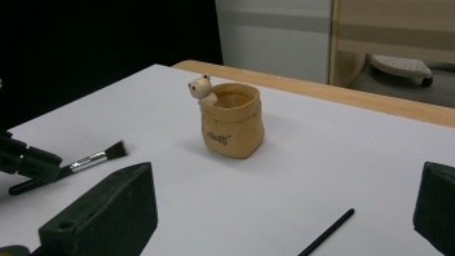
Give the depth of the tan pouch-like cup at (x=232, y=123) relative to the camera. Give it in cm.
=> That's 33.8 cm.
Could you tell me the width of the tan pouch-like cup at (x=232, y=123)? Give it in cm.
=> I'd put it at 7.7 cm.
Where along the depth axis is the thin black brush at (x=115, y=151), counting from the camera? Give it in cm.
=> The thin black brush at (x=115, y=151) sits about 39.6 cm away.
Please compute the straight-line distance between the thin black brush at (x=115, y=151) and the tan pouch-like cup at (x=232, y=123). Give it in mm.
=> Looks like 183 mm.
